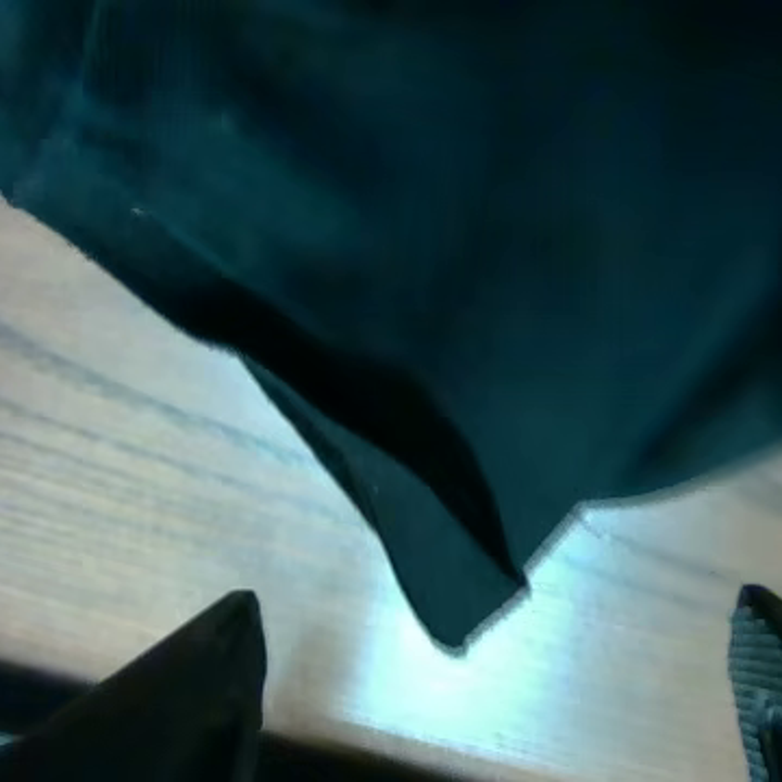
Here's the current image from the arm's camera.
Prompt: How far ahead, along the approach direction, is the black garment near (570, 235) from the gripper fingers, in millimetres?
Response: 42

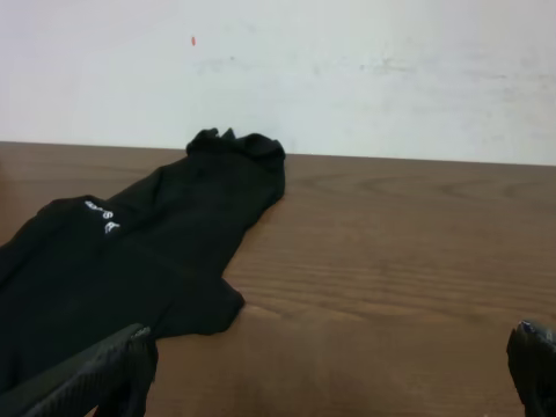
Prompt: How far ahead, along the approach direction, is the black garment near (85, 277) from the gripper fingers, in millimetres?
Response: 199

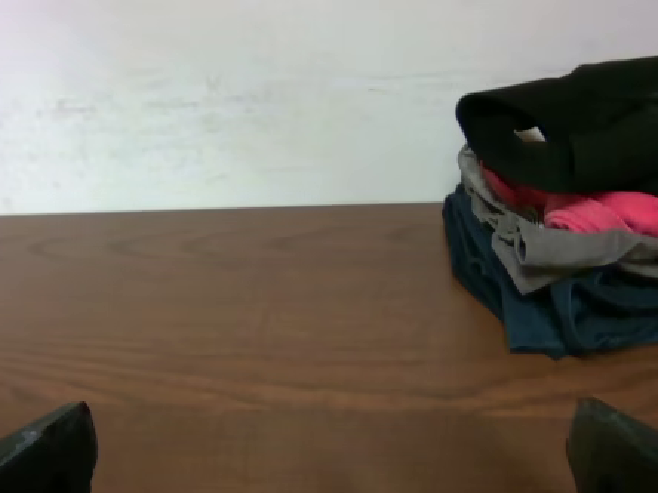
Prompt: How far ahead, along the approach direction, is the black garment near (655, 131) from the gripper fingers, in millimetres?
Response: 267

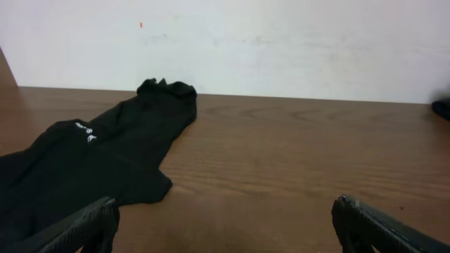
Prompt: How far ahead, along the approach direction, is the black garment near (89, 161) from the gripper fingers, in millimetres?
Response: 215

